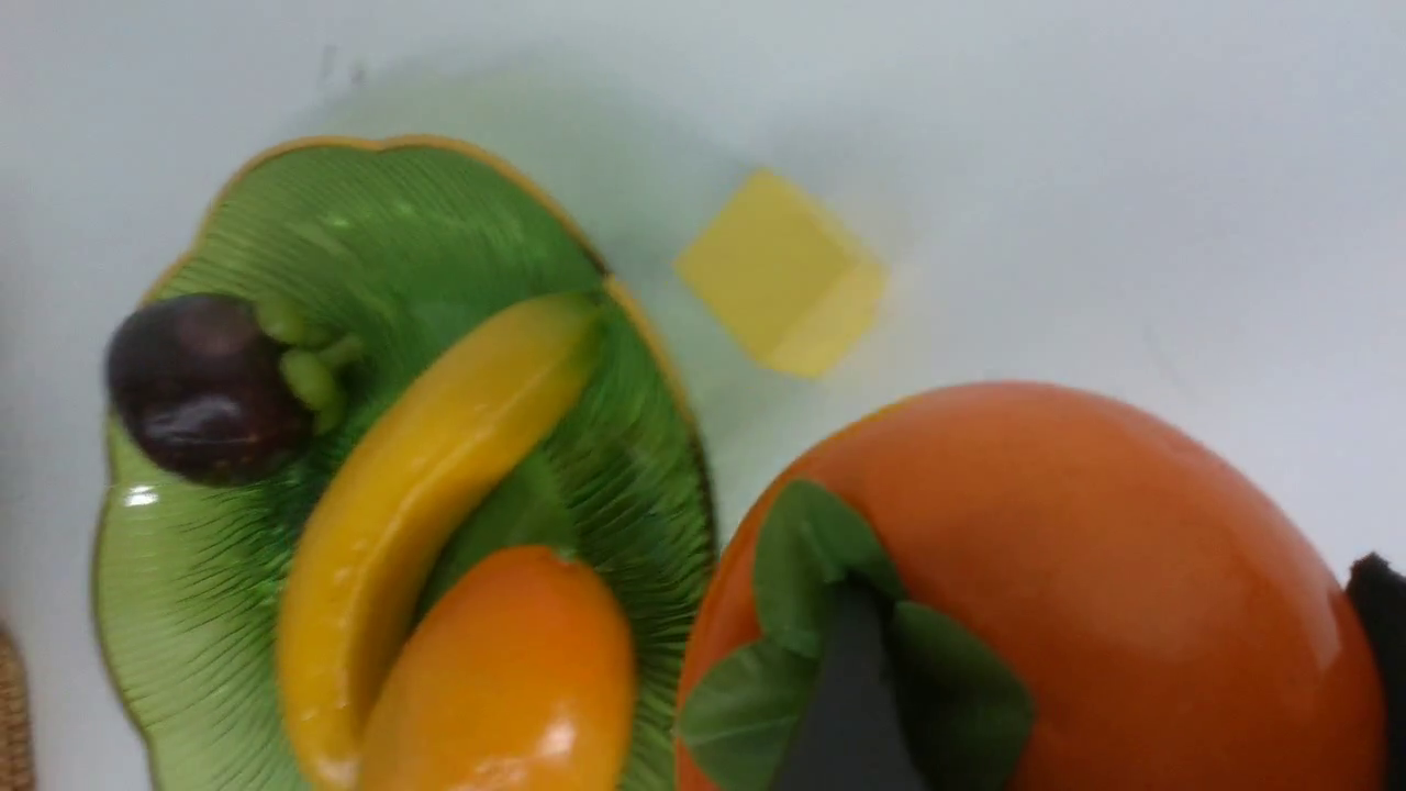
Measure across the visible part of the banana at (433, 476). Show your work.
Actual span ≈ 14.9 cm
Edges: (286, 731), (536, 298)
Span in the image = sqrt((536 - 286)^2 + (731 - 298)^2) = 500 px
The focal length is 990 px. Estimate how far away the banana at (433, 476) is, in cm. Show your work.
Distance from the camera = focal length * actual span / span in the image = 990 * 14.9 / 500 = 29.5 cm
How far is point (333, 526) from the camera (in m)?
0.288
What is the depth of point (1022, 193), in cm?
24.2
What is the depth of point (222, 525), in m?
0.361
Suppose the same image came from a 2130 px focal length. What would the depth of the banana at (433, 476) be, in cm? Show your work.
Distance from the camera = focal length * actual span / span in the image = 2130 * 14.9 / 500 = 63.5 cm
